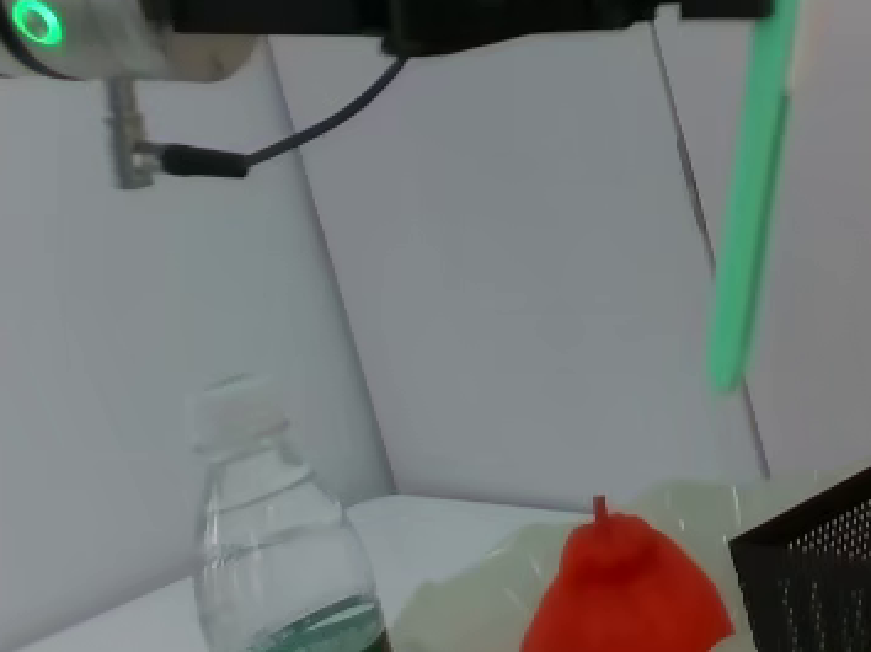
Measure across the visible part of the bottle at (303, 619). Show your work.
Actual size: about 5.7 cm
Edge pixels: (209, 644), (376, 600)
Size in pixels = sqrt((376 - 209)^2 + (644 - 600)^2) = 173 px
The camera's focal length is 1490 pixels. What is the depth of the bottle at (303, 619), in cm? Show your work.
Depth = focal length * actual size / size in pixels = 1490 * 5.7 / 173 = 49.1 cm
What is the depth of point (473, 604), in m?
0.64
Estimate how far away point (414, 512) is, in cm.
99.4
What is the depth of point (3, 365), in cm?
94.1
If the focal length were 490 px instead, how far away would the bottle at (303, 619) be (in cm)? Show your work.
Depth = focal length * actual size / size in pixels = 490 * 5.7 / 173 = 16.1 cm
